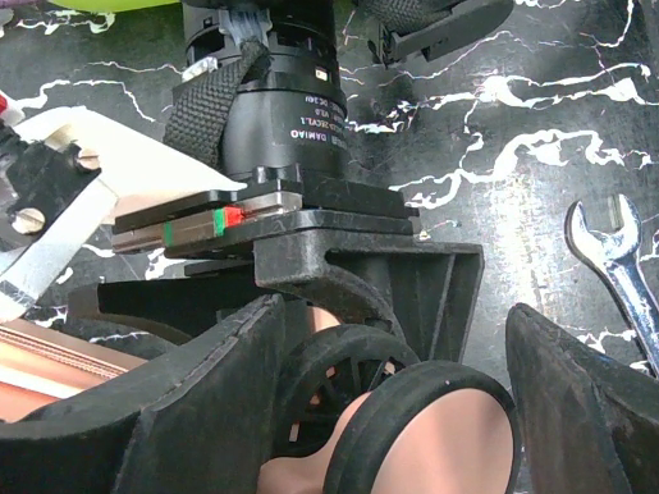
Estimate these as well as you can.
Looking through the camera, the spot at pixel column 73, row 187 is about 13.7 centimetres away.
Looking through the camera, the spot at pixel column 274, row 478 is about 13.5 centimetres away.
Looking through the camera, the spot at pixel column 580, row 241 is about 31.1 centimetres away.
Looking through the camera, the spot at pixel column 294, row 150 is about 18.4 centimetres away.
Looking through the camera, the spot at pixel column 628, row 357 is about 30.4 centimetres away.
